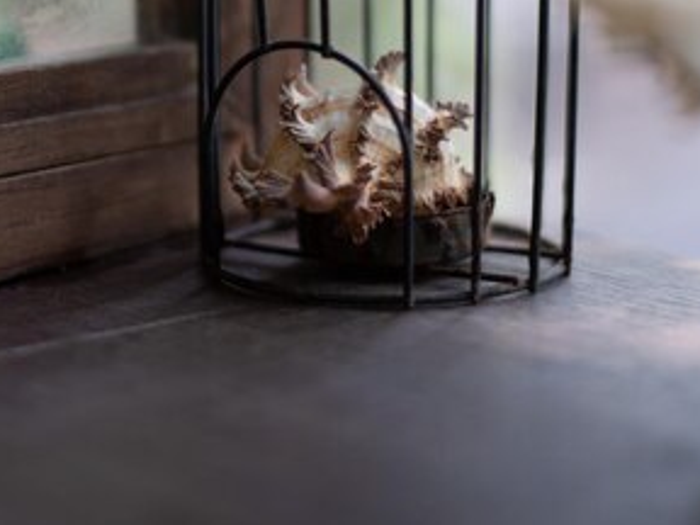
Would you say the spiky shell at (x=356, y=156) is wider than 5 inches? No.
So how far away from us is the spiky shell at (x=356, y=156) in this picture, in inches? Depth: 30 inches.
